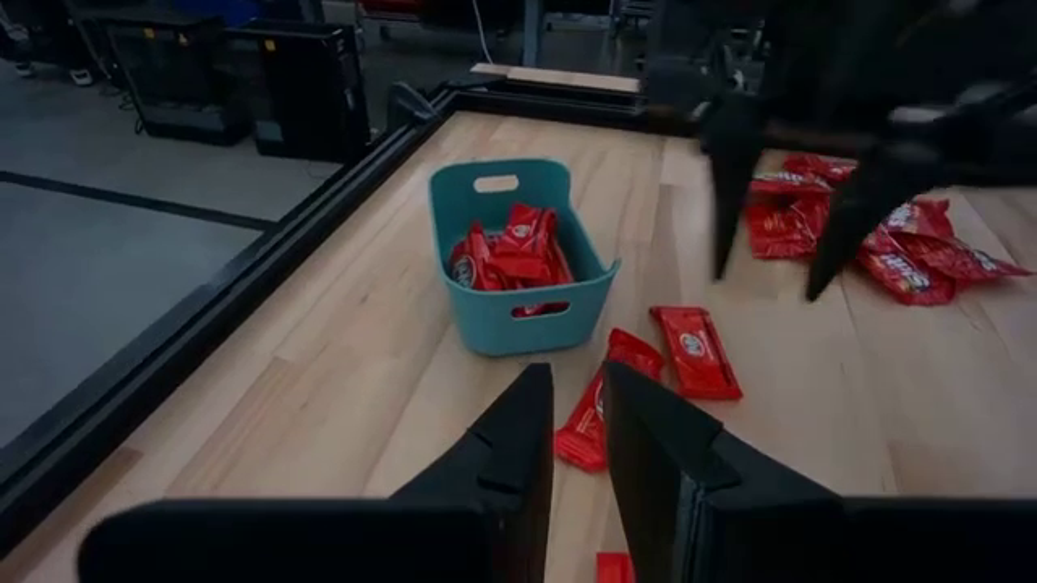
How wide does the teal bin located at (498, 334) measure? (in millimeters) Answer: Around 107 mm.
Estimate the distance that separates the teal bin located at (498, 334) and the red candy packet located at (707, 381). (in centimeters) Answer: Around 12.2 cm.
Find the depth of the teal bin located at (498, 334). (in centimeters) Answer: Around 30.1 cm.
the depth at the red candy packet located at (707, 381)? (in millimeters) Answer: Around 298 mm.
